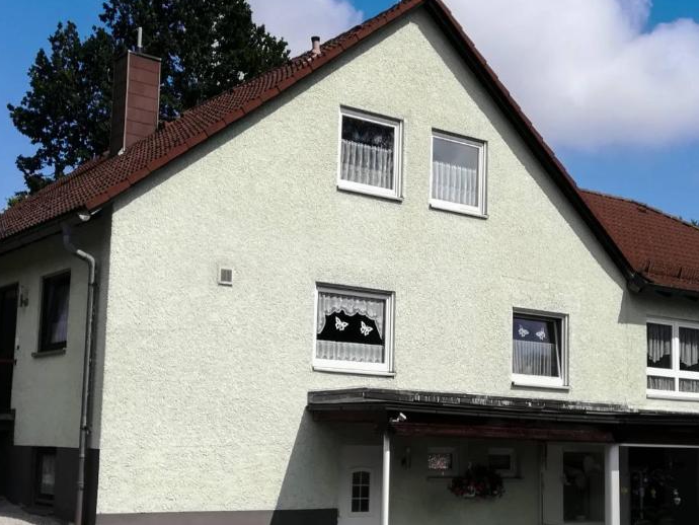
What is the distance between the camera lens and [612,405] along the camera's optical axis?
1810 centimetres

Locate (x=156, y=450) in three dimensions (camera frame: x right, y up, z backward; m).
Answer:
(-2.55, -2.49, -13.85)

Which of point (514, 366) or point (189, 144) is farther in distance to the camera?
point (514, 366)

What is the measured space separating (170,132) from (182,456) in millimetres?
6631

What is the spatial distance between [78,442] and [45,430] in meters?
1.52

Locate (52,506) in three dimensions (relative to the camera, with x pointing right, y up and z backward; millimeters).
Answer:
(-4418, -3625, -15627)

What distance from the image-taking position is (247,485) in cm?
1451

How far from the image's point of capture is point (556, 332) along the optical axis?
18.4 meters

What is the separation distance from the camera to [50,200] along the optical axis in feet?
62.9

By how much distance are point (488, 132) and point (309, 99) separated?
143 inches

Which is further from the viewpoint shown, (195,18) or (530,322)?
(195,18)

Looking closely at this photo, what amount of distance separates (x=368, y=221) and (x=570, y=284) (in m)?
4.37

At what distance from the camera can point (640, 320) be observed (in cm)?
1920

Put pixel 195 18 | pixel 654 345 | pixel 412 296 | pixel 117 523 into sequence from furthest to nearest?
1. pixel 195 18
2. pixel 654 345
3. pixel 412 296
4. pixel 117 523

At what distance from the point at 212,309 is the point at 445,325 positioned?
4.15 metres

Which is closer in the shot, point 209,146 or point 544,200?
point 209,146

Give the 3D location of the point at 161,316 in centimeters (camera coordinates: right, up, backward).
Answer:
(-253, -73, -1410)

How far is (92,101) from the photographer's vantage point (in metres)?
40.4

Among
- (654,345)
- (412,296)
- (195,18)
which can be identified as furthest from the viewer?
(195,18)

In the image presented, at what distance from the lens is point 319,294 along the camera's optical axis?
1574 centimetres

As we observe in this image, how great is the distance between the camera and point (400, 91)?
16884mm

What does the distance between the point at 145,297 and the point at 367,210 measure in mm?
3963

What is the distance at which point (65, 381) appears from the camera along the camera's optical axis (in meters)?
15.1
